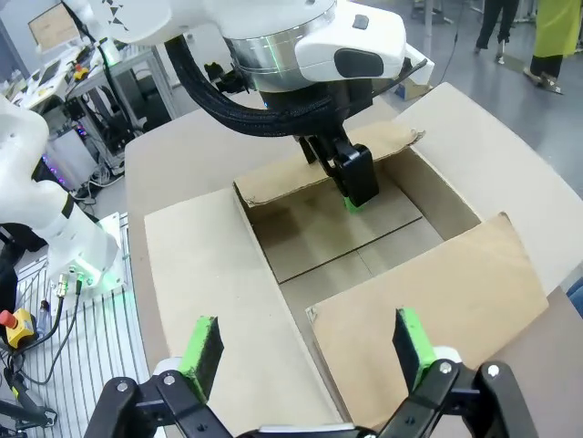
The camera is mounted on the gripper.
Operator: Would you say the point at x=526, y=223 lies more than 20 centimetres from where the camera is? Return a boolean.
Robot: true
